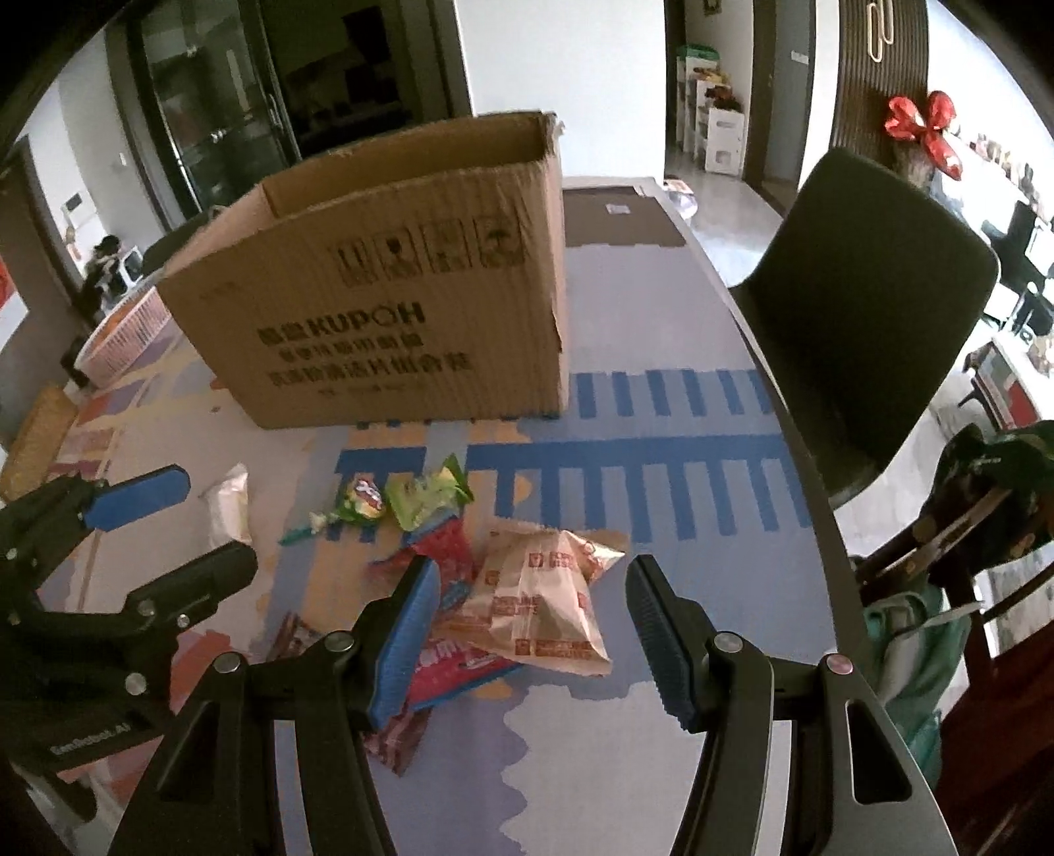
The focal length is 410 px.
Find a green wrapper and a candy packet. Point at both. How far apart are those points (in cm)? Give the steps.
Green wrapper: at (415, 500), depth ≈ 20.4 cm
Candy packet: at (528, 608), depth ≈ 13.8 cm
Offset in the image plane ≈ 6.7 cm
Depth offset = 20.4 − 13.8 = 6.6 cm
Distance = √(offset in the image plane² + depth offset²) = √(6.7² + 6.6²) = 9.4 cm
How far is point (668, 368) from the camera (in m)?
0.26
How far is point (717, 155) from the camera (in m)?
2.37
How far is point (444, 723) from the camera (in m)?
0.15
